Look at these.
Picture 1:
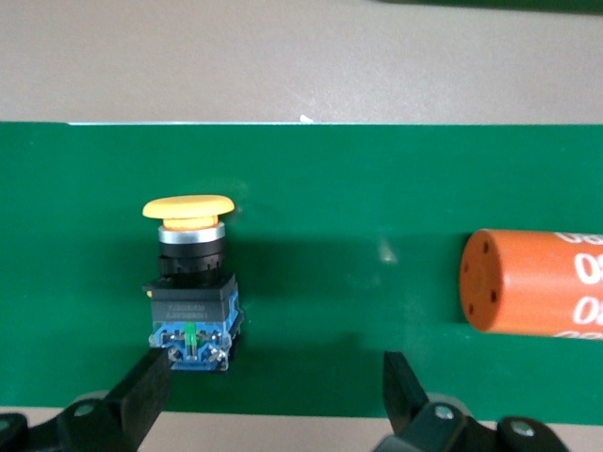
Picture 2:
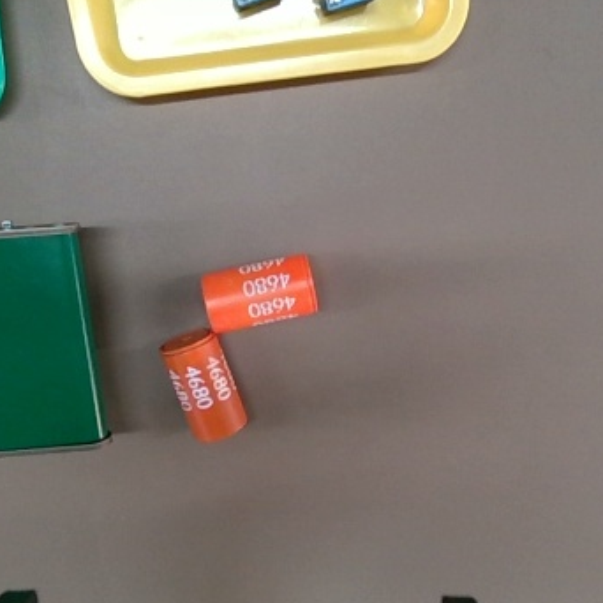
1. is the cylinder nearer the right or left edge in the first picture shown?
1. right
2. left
1.
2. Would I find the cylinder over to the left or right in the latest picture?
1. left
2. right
1.
